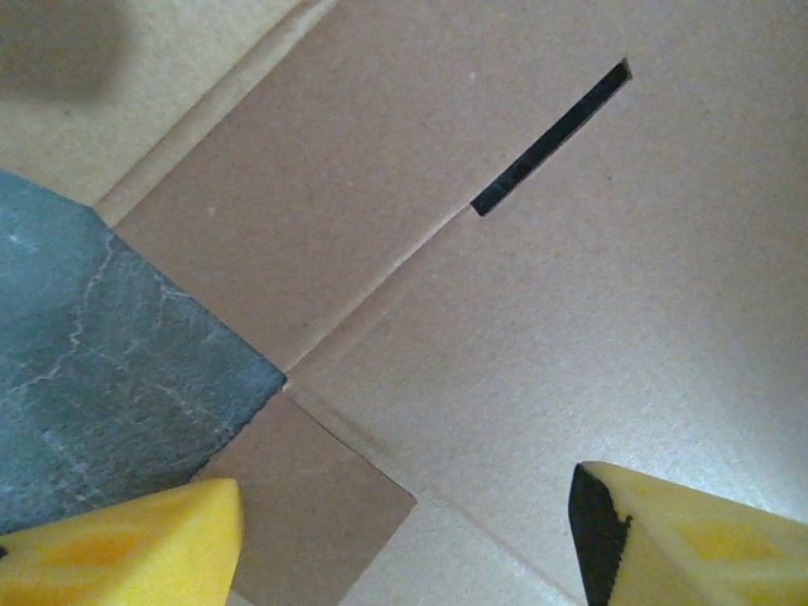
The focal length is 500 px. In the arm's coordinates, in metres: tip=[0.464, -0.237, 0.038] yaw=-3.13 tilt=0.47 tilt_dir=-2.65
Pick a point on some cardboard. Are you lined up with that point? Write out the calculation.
Cardboard: pixel (321, 508)
Going straight down, the gripper lands at: (369, 441)
Gap right in the image ~ -0.011 m
Gap up in the image ~ -0.015 m
Image right, in the arm's axes = (cos(yaw), sin(yaw)) = (cos(-3.13), sin(-3.13)) = (-1.000, -0.012)
Image up, in the arm's axes = (-sin(yaw), cos(yaw)) = (0.012, -1.000)
Move = gap right * image right + gap up * image up = -0.011 * (-1.000, -0.012) + (-0.015) * (0.012, -1.000) = (0.011, 0.015) m
Goal = tip + move = (0.464, -0.237) + (0.011, 0.015) = (0.475, -0.222) m
Length of the move = sqrt(0.011**2 + 0.015**2) = 0.019 m
Lined up (within 0.02 m)? 0.019 < 0.02, so yes
